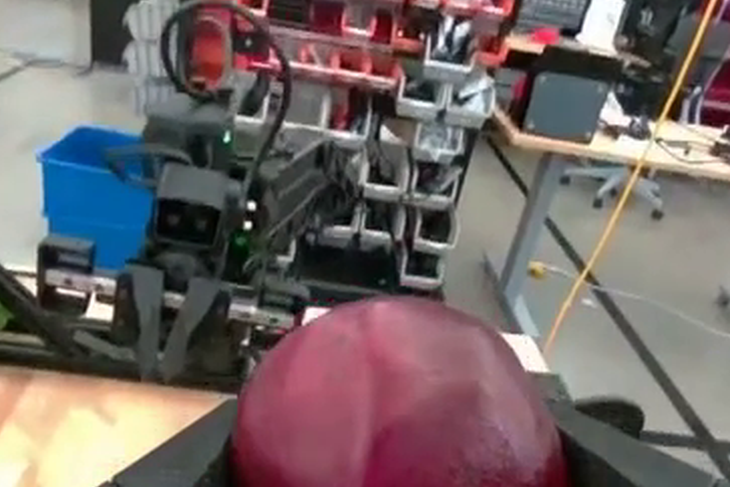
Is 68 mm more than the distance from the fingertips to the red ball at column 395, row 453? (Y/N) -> Y.
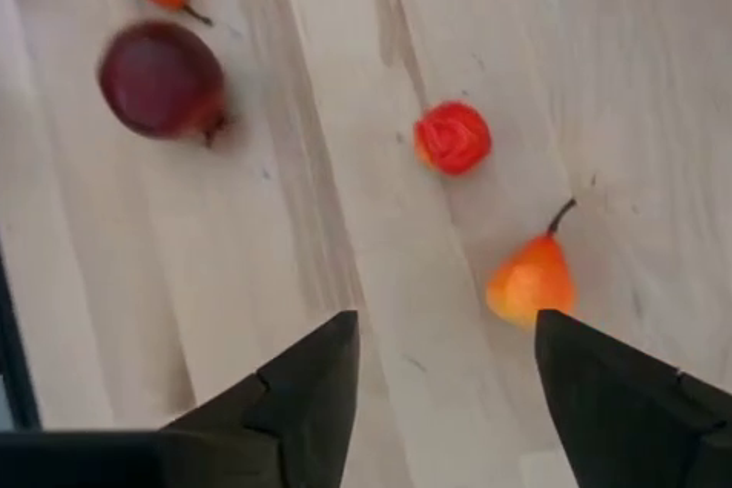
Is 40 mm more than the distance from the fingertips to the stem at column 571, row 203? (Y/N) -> N.
